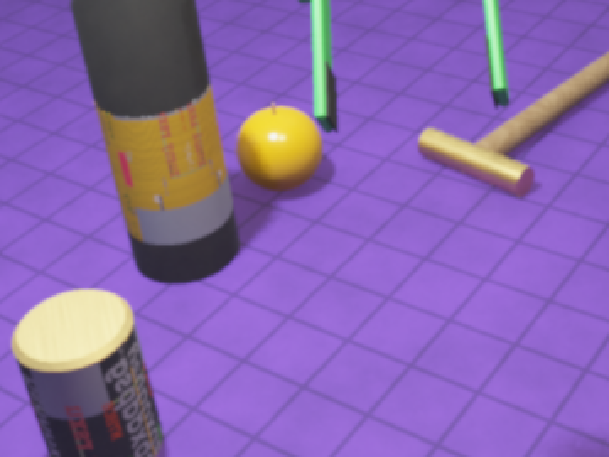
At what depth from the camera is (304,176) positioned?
954mm

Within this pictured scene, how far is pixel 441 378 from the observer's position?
76.9 cm

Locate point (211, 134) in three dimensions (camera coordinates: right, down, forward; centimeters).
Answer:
(-7.0, -7.2, 84.0)

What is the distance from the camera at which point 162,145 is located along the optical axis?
0.815m

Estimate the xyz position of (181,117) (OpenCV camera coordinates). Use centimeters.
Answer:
(-9.0, -8.2, 80.8)

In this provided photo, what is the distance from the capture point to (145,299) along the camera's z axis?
880 mm

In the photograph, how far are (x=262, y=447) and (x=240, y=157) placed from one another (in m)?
0.301

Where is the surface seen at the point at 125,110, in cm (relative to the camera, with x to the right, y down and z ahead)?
(-12.9, -8.5, 79.9)

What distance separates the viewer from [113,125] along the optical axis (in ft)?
2.669

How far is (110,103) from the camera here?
80.1cm

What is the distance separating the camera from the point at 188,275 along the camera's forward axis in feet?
2.906

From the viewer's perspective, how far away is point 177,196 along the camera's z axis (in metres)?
0.842

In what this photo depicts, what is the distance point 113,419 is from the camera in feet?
2.281
